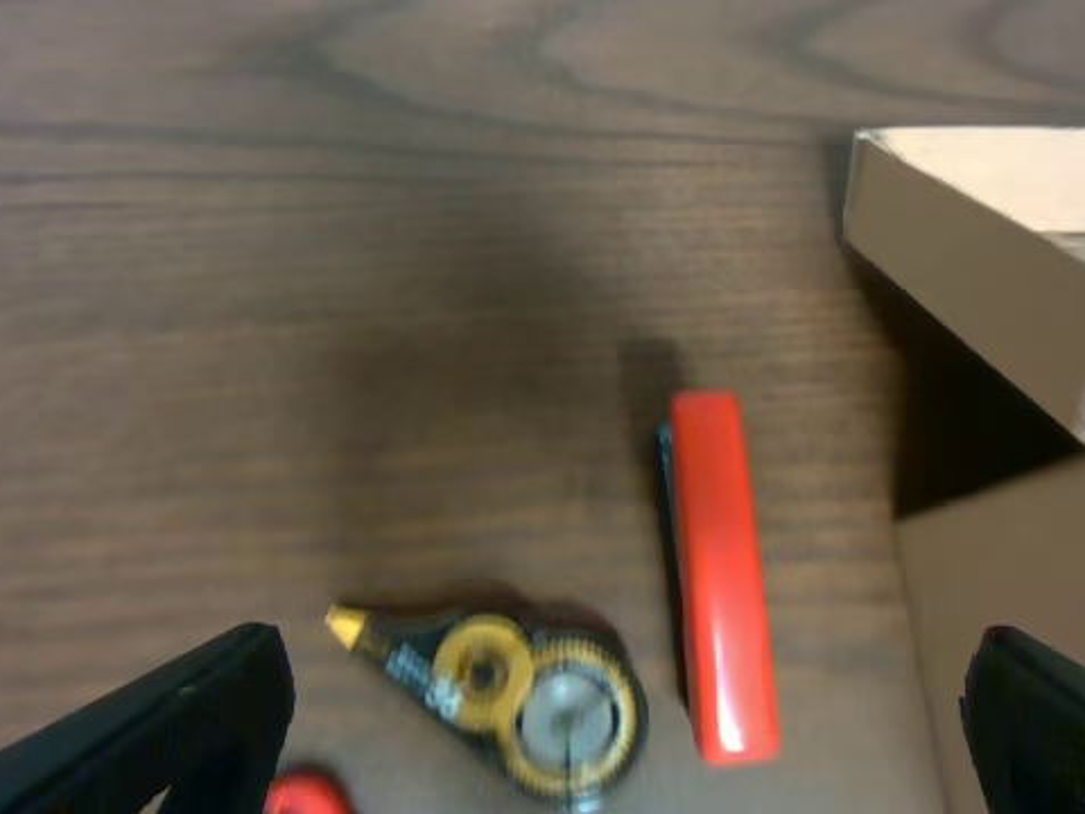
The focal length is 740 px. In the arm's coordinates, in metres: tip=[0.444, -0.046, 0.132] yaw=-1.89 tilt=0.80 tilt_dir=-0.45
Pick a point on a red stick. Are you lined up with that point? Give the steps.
Red stick: pixel (717, 573)
Where the gripper would land if it went straight down: (559, 663)
Gap right in the image ≈ 0.040 m
Gap up in the image ≈ 0.025 m
Image right, in the arm's axes = (cos(yaw), sin(yaw)) = (cos(-1.89), sin(-1.89)) = (-0.314, -0.949)
Image up, in the arm's axes = (-sin(yaw), cos(yaw)) = (0.949, -0.314)
Move = gap right × image right + gap up × image up = 0.040 × (-0.314, -0.949) + 0.025 × (0.949, -0.314) = (0.011, -0.046) m
Goal = tip + move = (0.444, -0.046) + (0.011, -0.046) = (0.455, -0.092) m
Length of the move = √(0.011² + (-0.046)²) = 0.047 m
Lined up (within 0.02 m)? 0.047 ≥ 0.02, so no
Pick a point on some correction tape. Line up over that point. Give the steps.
Correction tape: pixel (505, 693)
Where the gripper would land if it went straight down: (559, 663)
Gap right in the image ≈ -0.015 m
Gap up in the image ≈ -0.008 m
Image right, in the arm's axes = (cos(yaw), sin(yaw)) = (cos(-1.89), sin(-1.89)) = (-0.314, -0.949)
Image up, in the arm's axes = (-sin(yaw), cos(yaw)) = (0.949, -0.314)
Move = gap right × image right + gap up × image up = -0.015 × (-0.314, -0.949) + (-0.008) × (0.949, -0.314) = (-0.003, 0.017) m
Goal = tip + move = (0.444, -0.046) + (-0.003, 0.017) = (0.441, -0.029) m
Length of the move = √((-0.003)² + 0.017²) = 0.017 m
Already lined up (within 0.02 m)? 0.017 < 0.02, so yes
